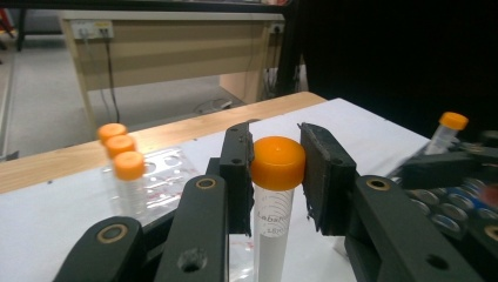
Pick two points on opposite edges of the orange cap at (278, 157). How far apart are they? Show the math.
Actual span ≈ 2.2 cm
Edges: (278, 136), (278, 189)
Span in the image = 189 - 136 = 53 px
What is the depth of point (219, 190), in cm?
6.7
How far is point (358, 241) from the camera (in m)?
0.07
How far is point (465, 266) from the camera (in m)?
0.04
